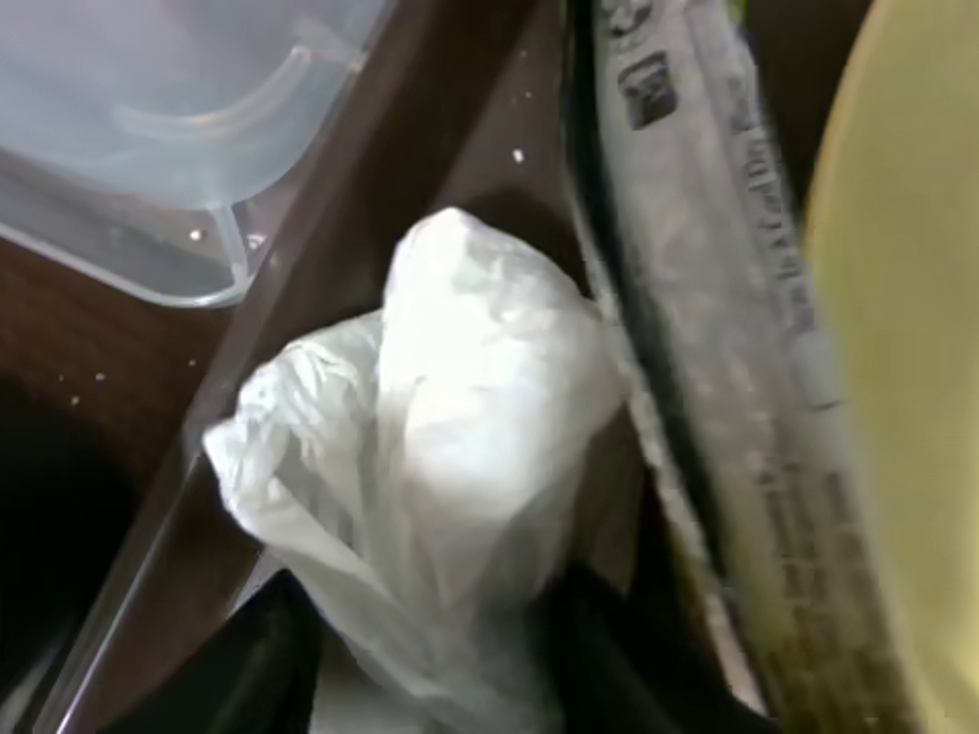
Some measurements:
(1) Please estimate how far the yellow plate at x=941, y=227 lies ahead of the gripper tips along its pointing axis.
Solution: That'd be 1.9 centimeters.
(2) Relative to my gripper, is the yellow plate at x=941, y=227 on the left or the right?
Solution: For the yellow plate at x=941, y=227, it's right.
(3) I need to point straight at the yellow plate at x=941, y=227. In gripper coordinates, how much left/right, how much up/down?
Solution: It's 7.1 centimeters to the right and 5.0 centimeters up.
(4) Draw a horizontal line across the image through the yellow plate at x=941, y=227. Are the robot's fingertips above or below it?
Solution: In the image, the robot's fingertips are below the yellow plate at x=941, y=227.
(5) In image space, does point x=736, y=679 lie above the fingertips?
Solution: No.
